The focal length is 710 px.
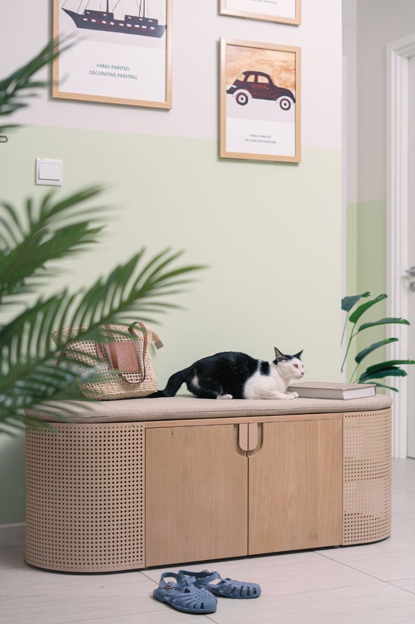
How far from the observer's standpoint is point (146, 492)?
2137 millimetres

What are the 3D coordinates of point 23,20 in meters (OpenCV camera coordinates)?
(-0.64, -1.01, 2.46)

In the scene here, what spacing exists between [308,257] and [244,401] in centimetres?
80

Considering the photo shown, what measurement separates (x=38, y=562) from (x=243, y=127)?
1.71 metres

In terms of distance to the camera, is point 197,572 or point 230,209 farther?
point 230,209

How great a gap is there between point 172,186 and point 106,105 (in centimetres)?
37

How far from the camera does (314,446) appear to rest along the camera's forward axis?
237 cm

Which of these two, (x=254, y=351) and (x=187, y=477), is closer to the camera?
(x=187, y=477)

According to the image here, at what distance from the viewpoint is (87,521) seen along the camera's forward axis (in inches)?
82.3

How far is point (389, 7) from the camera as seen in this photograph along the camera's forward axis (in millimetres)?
4141

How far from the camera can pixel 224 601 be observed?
1908 mm

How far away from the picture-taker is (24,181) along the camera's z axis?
2471 mm

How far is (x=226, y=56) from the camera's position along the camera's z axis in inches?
107

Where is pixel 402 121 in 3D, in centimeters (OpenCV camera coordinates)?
(112, -110, 409)

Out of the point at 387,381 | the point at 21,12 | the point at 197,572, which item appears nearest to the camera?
the point at 197,572

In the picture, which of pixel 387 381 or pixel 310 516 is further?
pixel 387 381

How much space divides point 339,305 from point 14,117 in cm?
145

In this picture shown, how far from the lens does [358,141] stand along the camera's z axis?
4367 millimetres

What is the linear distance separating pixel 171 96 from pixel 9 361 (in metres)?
2.16

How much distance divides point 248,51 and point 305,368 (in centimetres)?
127

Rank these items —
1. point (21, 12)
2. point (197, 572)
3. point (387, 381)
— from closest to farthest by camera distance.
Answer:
1. point (197, 572)
2. point (21, 12)
3. point (387, 381)

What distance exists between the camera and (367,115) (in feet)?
14.1

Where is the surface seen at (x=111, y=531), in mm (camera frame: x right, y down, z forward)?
(-282, 647, 2100)
